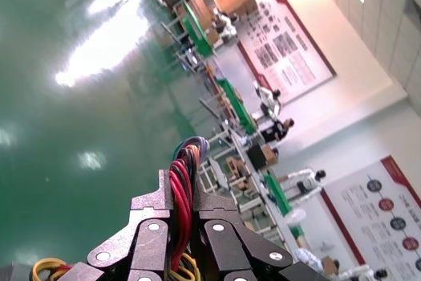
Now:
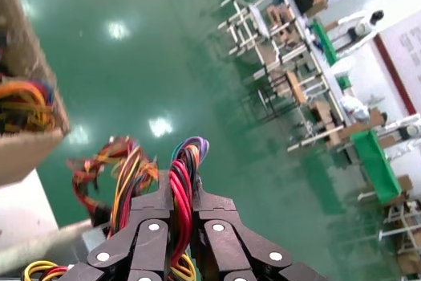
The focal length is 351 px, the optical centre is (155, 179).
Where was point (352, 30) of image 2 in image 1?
[300, 183]
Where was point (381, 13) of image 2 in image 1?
[323, 172]
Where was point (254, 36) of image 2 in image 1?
[214, 186]
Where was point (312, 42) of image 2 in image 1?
[266, 195]
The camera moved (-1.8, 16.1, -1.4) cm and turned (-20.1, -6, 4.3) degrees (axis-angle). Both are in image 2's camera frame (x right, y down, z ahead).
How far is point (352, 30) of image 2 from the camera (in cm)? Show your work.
Match in image 1: (300, 183)
Lens distortion: small
Without the rotation = (300, 183) rotated by (20.1, 6, -4.3) degrees = (352, 38)
Parallax in y = 38 - 30 = 8 px, too small to triangulate
Estimated depth ≈ 569.1 cm
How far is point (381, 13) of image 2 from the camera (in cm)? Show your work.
Match in image 1: (323, 172)
Lens distortion: small
Without the rotation = (323, 172) rotated by (20.1, 6, -4.3) degrees = (381, 21)
Parallax in y = 21 - 13 = 8 px, too small to triangulate
Estimated depth ≈ 541.2 cm
